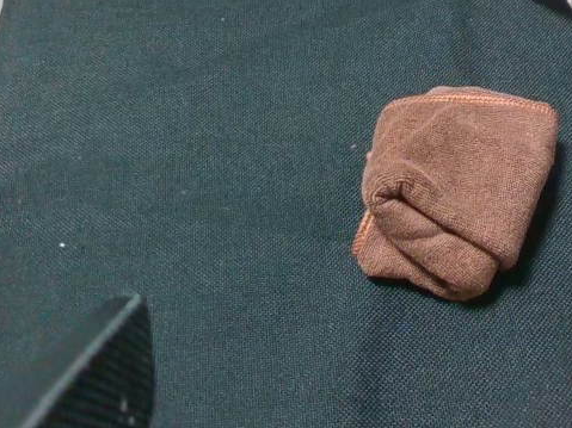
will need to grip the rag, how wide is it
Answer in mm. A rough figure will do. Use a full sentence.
The physical width of the rag comes out to 88 millimeters.
